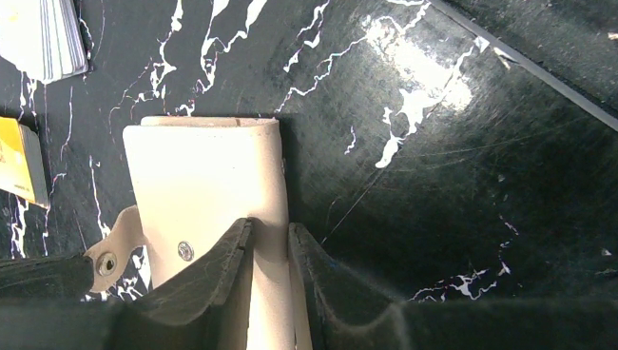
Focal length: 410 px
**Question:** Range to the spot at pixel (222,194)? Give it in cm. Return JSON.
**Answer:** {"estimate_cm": 14.9}

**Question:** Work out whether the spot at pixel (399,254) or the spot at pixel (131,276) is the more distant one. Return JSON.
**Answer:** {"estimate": "spot at pixel (131,276)"}

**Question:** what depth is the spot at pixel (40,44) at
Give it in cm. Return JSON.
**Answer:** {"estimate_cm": 20.5}

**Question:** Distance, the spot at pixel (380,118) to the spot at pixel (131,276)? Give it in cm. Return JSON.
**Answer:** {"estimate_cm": 18.0}

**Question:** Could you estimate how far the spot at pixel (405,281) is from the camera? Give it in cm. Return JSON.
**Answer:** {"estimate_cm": 13.3}

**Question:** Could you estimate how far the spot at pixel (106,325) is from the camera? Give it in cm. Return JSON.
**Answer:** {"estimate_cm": 3.2}

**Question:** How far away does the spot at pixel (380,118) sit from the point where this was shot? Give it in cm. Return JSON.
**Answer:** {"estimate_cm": 12.4}

